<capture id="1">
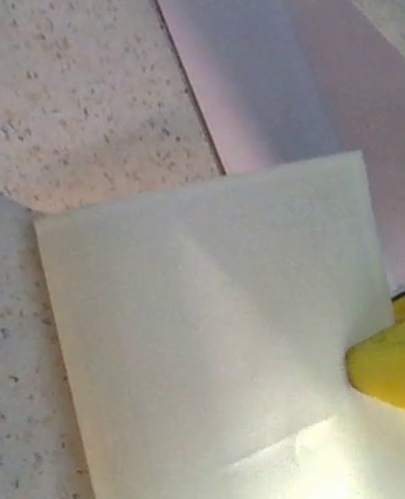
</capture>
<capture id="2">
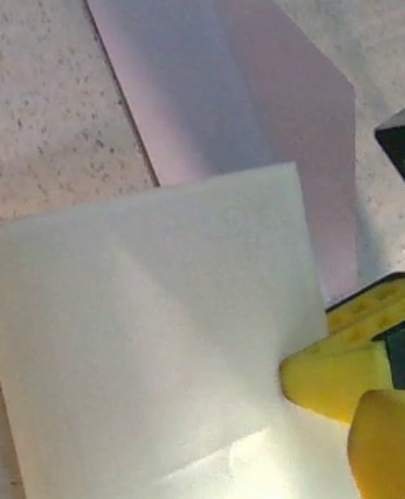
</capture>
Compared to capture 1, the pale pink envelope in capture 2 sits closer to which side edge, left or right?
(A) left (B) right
(A) left
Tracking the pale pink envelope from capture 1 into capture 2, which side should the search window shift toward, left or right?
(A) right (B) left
(B) left
